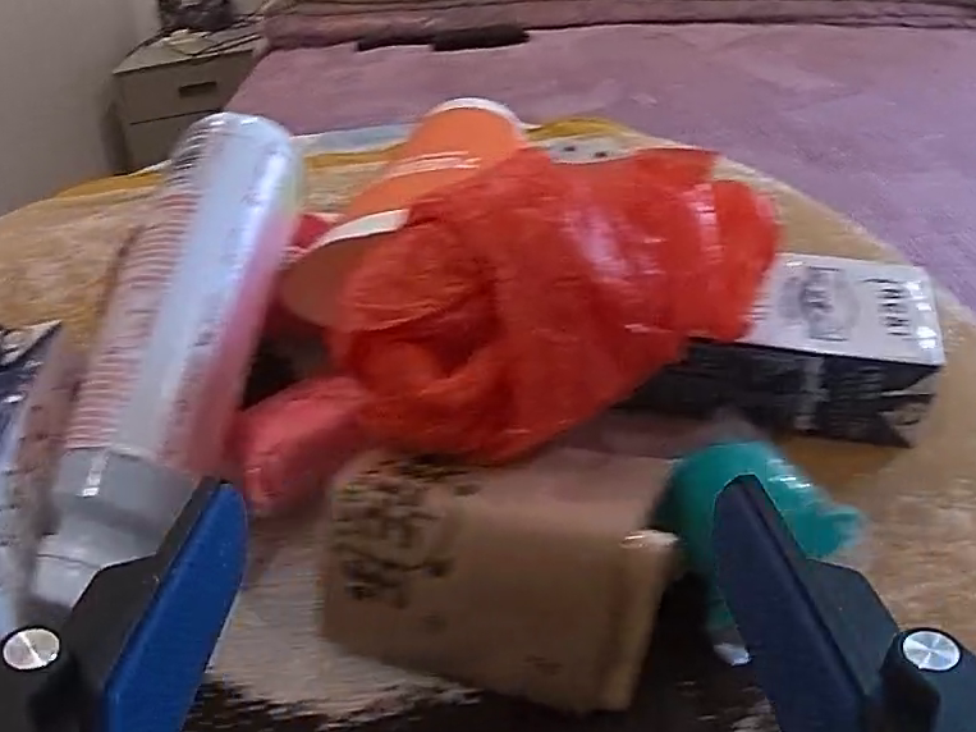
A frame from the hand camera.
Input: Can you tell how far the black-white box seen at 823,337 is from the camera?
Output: around 23.2 centimetres
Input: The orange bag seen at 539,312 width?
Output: around 6.9 centimetres
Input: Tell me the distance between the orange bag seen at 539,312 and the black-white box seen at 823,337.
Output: around 10.2 centimetres
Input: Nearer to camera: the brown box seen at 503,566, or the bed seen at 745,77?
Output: the brown box
